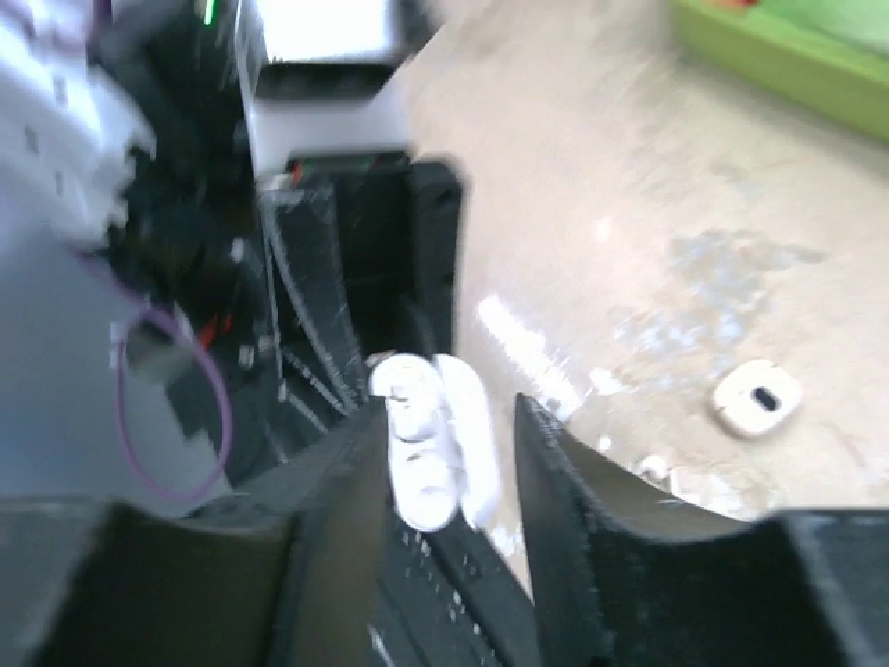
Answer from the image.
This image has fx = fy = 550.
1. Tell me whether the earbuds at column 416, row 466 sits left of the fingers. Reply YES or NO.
YES
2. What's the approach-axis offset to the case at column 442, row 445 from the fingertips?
Approximately 0.018 m.
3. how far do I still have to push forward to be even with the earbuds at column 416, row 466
Around 0.011 m to go.
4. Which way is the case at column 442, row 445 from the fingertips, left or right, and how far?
I'd say 0.003 m left.
